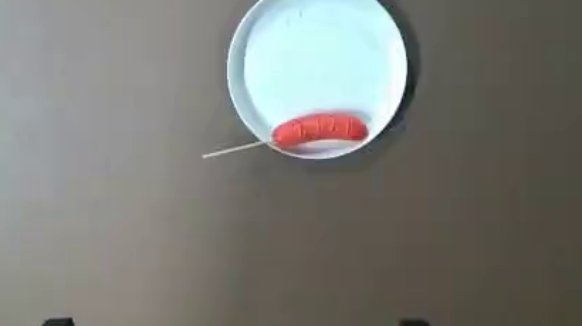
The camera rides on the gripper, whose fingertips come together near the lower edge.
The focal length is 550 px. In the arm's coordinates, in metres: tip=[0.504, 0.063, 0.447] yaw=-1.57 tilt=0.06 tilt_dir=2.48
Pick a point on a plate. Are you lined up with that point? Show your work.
Plate: pixel (318, 46)
Where the gripper would land: (280, 117)
Error right in the picture ≈ 0.040 m
Error up in the picture ≈ 0.074 m
Picture right, in the arm's axes = (cos(yaw), sin(yaw)) = (cos(-1.57), sin(-1.57)) = (0.001, -1.000)
Picture up, in the arm's axes = (-sin(yaw), cos(yaw)) = (1.000, 0.001)
Move = error right × picture right + error up × picture up = 0.040 × (0.001, -1.000) + 0.074 × (1.000, 0.001) = (0.074, -0.040) m
Goal = tip + move = (0.504, 0.063) + (0.074, -0.040) = (0.578, 0.023) m
Length of the move = √(0.074² + (-0.040)²) = 0.084 m
Lined up (within 0.02 m)? 0.084 ≥ 0.02, so no
